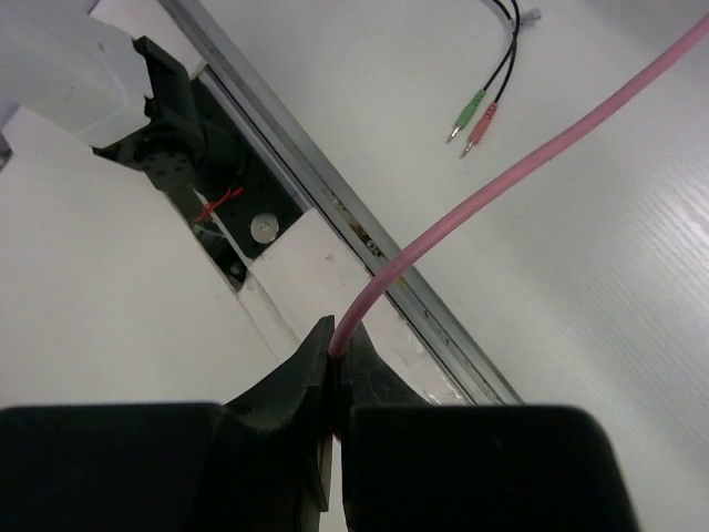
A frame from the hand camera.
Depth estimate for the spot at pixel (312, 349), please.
109 mm.
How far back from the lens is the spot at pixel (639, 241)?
310 mm.
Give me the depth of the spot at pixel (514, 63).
347 mm.
